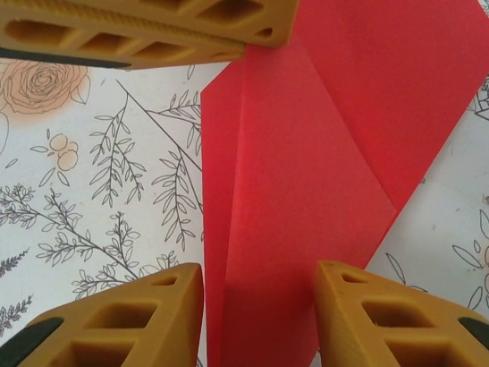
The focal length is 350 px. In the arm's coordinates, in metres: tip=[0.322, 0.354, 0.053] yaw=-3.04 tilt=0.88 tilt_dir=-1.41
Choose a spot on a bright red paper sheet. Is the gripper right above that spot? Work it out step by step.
Bright red paper sheet: pixel (421, 35)
Spot straight below the gripper: (259, 281)
Error right in the picture ≈ 0.063 m
Error up in the picture ≈ 0.090 m
Picture right, in the arm's axes = (cos(yaw), sin(yaw)) = (cos(-3.04), sin(-3.04)) = (-0.995, -0.101)
Picture up, in the arm's axes = (-sin(yaw), cos(yaw)) = (0.101, -0.995)
Move = error right × picture right + error up × picture up = 0.063 × (-0.995, -0.101) + 0.090 × (0.101, -0.995) = (-0.054, -0.096) m
Goal = tip + move = (0.322, 0.354) + (-0.054, -0.096) = (0.268, 0.258) m
Length of the move = √((-0.054)² + (-0.096)²) = 0.110 m
Lined up (within 0.02 m)? 0.110 ≥ 0.02, so no
